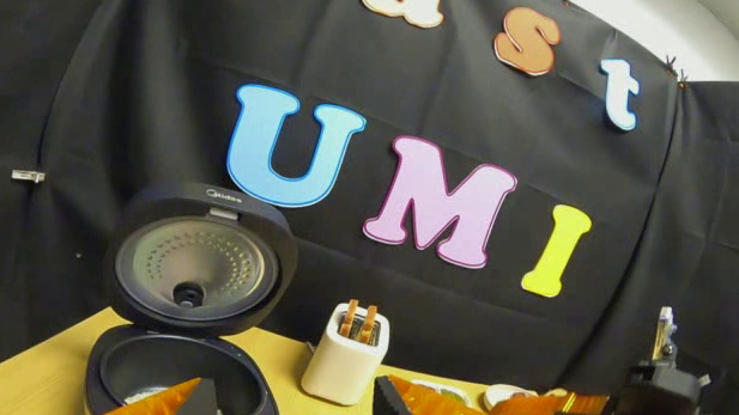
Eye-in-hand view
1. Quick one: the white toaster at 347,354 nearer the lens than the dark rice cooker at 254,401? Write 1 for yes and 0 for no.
0
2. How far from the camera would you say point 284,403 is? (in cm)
63 cm
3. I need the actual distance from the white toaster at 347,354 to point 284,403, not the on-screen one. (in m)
0.16 m
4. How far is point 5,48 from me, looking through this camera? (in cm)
52 cm
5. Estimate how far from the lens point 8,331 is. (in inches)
27 in
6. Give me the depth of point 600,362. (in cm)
103 cm
